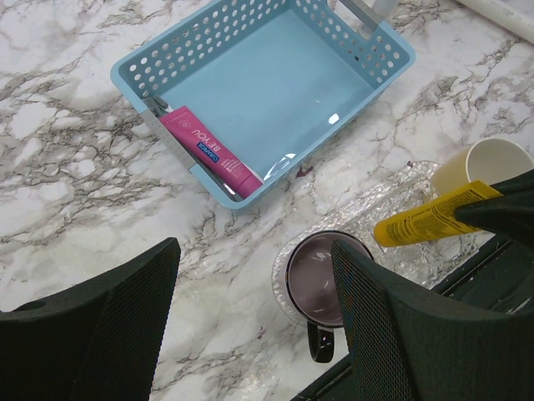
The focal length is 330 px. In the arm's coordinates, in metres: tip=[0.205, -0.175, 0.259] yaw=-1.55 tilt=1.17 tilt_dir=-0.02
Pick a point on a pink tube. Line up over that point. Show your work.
Pink tube: at (182, 124)
Going straight down, the gripper lands at: (243, 281)
Offset right in the image ≈ -0.079 m
Offset up in the image ≈ 0.181 m
Image right, in the arm's axes = (cos(yaw), sin(yaw)) = (cos(-1.55), sin(-1.55)) = (0.021, -1.000)
Image up, in the arm's axes = (-sin(yaw), cos(yaw)) = (1.000, 0.021)
Move = offset right * image right + offset up * image up = -0.079 * (0.021, -1.000) + 0.181 * (1.000, 0.021) = (0.179, 0.083) m
New position = tip + move = (0.205, -0.175) + (0.179, 0.083) = (0.384, -0.092) m
Length of the move = sqrt(0.179^2 + 0.083^2) = 0.197 m
Already lined up (within 0.02 m)? 0.197 >= 0.02, so no
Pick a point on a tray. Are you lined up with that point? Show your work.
Tray: at (425, 263)
Going straight down, the gripper lands at: (243, 281)
Offset right in the image ≈ 0.228 m
Offset up in the image ≈ 0.022 m
Image right, in the arm's axes = (cos(yaw), sin(yaw)) = (cos(-1.55), sin(-1.55)) = (0.021, -1.000)
Image up, in the arm's axes = (-sin(yaw), cos(yaw)) = (1.000, 0.021)
Move = offset right * image right + offset up * image up = 0.228 * (0.021, -1.000) + 0.022 * (1.000, 0.021) = (0.027, -0.228) m
New position = tip + move = (0.205, -0.175) + (0.027, -0.228) = (0.232, -0.403) m
Length of the move = sqrt(0.027^2 + (-0.228)^2) = 0.230 m
Lined up (within 0.02 m)? 0.230 >= 0.02, so no
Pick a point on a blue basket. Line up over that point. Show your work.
Blue basket: at (273, 74)
Going straight down, the gripper lands at: (243, 281)
Offset right in the image ≈ 0.034 m
Offset up in the image ≈ 0.279 m
Image right, in the arm's axes = (cos(yaw), sin(yaw)) = (cos(-1.55), sin(-1.55)) = (0.021, -1.000)
Image up, in the arm's axes = (-sin(yaw), cos(yaw)) = (1.000, 0.021)
Move = offset right * image right + offset up * image up = 0.034 * (0.021, -1.000) + 0.279 * (1.000, 0.021) = (0.280, -0.028) m
New position = tip + move = (0.205, -0.175) + (0.280, -0.028) = (0.485, -0.203) m
Length of the move = sqrt(0.280^2 + (-0.028)^2) = 0.281 m
Already lined up (within 0.02 m)? 0.281 >= 0.02, so no
